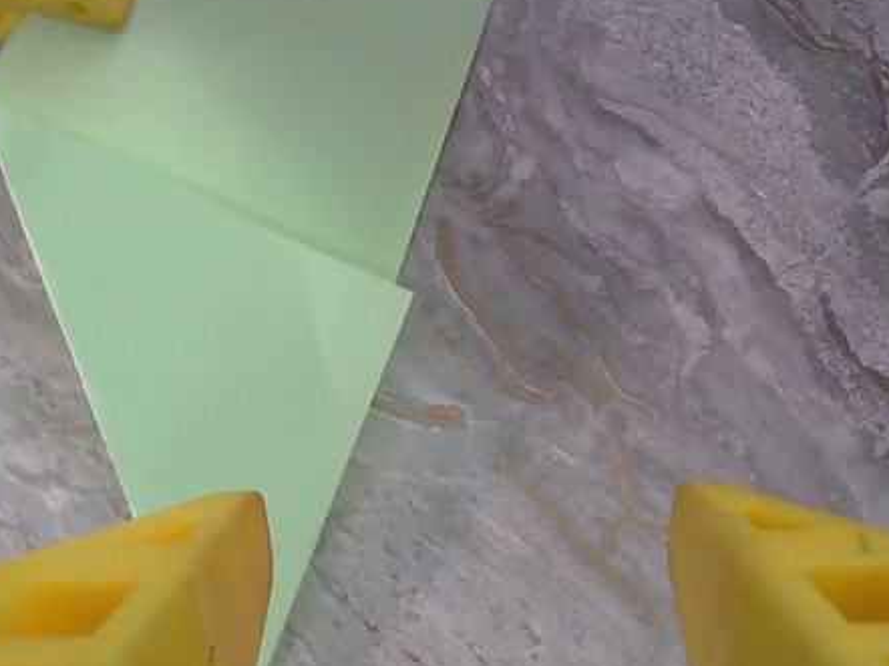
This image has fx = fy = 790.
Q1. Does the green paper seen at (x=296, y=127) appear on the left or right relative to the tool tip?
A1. left

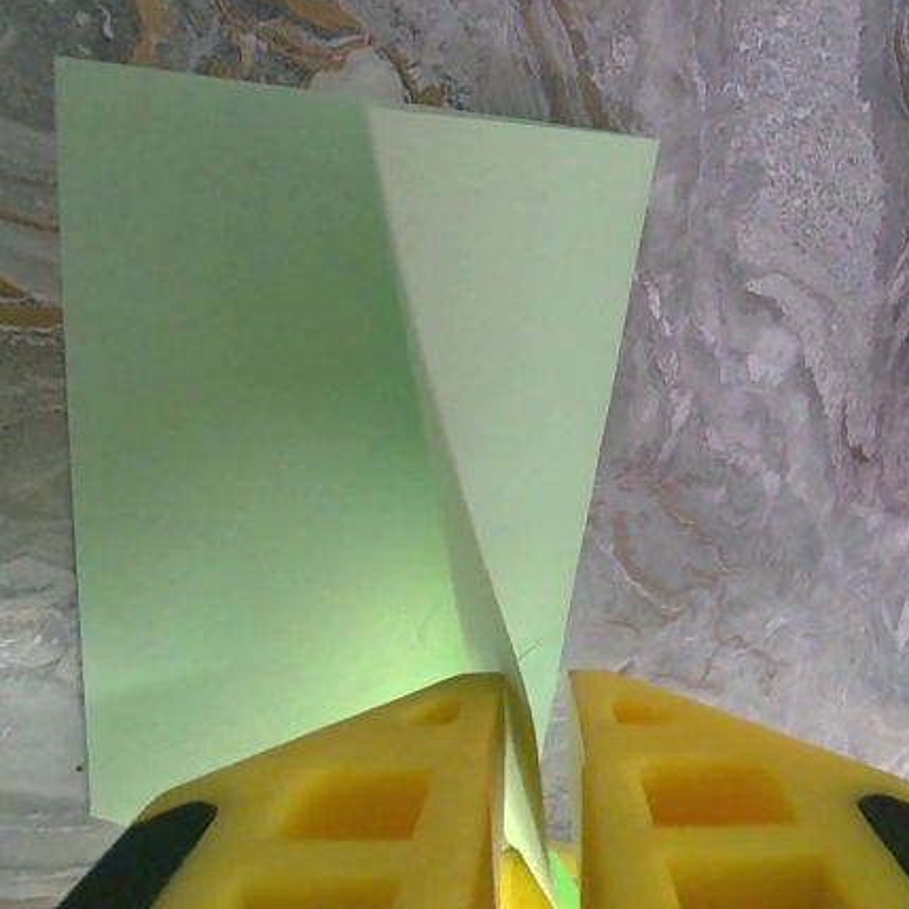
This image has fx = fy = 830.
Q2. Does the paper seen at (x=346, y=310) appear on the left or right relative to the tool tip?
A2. left

